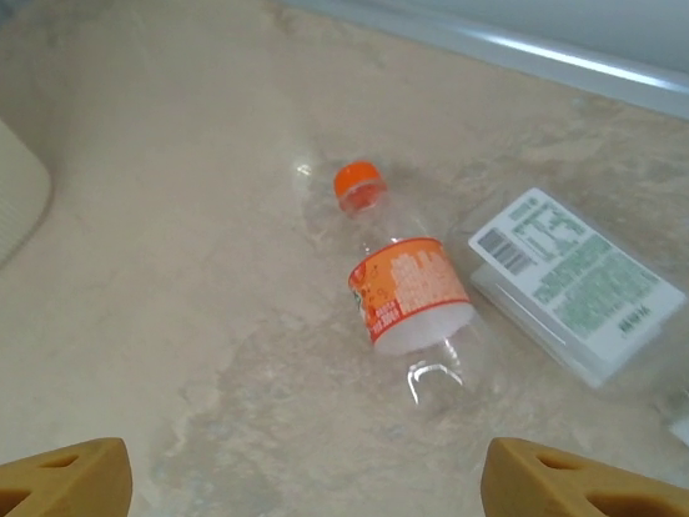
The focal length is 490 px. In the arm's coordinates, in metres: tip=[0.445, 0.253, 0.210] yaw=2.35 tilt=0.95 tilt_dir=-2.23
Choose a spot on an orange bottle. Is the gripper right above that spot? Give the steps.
Orange bottle: pixel (402, 287)
Spot straight below the gripper: (376, 509)
Error right in the image ~ 0.024 m
Error up in the image ~ 0.098 m
Image right, in the arm's axes = (cos(yaw), sin(yaw)) = (cos(2.35), sin(2.35)) = (-0.703, 0.711)
Image up, in the arm's axes = (-sin(yaw), cos(yaw)) = (-0.711, -0.703)
Move = error right * image right + error up * image up = 0.024 * (-0.703, 0.711) + 0.098 * (-0.711, -0.703) = (-0.087, -0.052) m
Goal = tip + move = (0.445, 0.253) + (-0.087, -0.052) = (0.358, 0.201) m
Distance to move = sqrt((-0.087)**2 + (-0.052)**2) = 0.101 m
Lined up (within 0.02 m)? 0.101 >= 0.02, so no
